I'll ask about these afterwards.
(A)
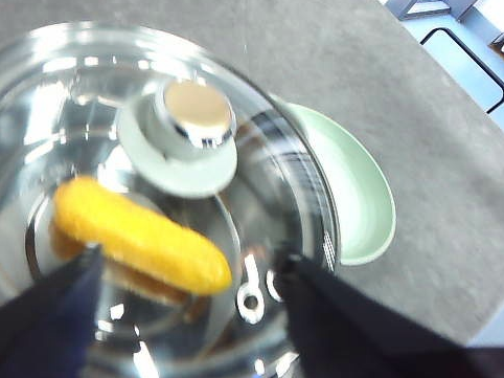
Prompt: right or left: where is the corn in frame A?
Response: Left.

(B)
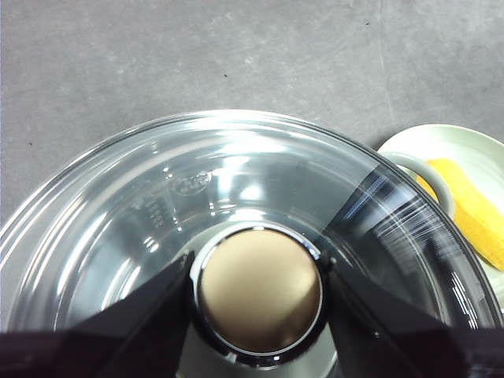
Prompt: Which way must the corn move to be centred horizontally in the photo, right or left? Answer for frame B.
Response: Left.

